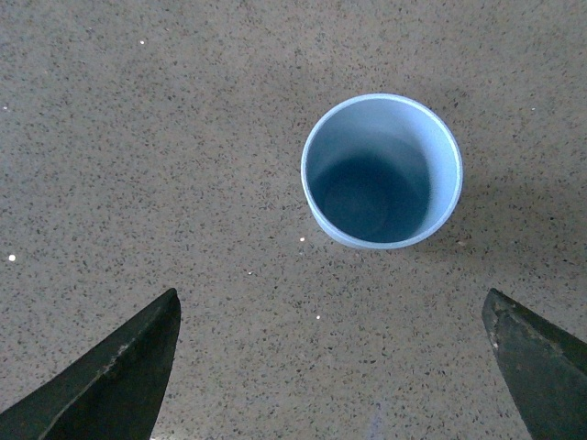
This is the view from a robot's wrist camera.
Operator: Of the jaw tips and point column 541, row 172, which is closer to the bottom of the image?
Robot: the jaw tips
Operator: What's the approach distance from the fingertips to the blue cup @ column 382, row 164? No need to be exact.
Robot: 6 in
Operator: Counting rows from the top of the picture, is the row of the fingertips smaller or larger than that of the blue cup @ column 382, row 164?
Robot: larger
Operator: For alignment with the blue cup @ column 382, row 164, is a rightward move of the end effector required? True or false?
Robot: true
